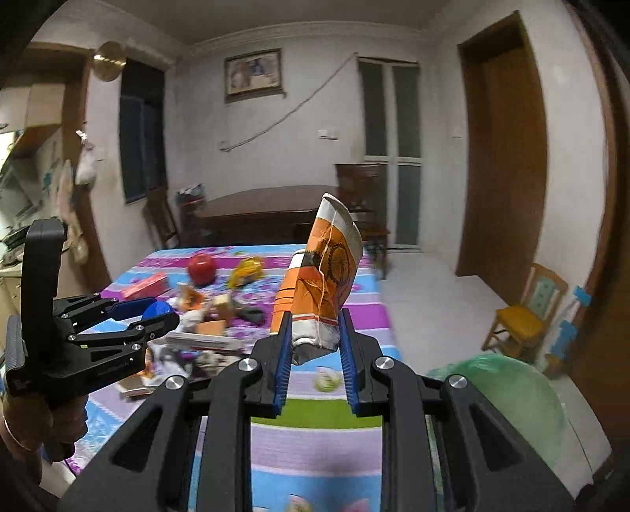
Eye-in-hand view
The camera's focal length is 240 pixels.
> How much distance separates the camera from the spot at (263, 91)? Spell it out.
one hundred ninety-two centimetres
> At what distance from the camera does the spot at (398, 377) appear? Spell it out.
seven centimetres
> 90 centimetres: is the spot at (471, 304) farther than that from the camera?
yes
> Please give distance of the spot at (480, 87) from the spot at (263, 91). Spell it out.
two hundred two centimetres
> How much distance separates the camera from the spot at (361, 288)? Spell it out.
fifty-one centimetres
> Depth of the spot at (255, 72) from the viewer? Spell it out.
one hundred eighty-one centimetres
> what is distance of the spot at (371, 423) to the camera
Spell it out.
twenty-three centimetres
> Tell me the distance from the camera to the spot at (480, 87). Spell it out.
one hundred twenty-seven centimetres
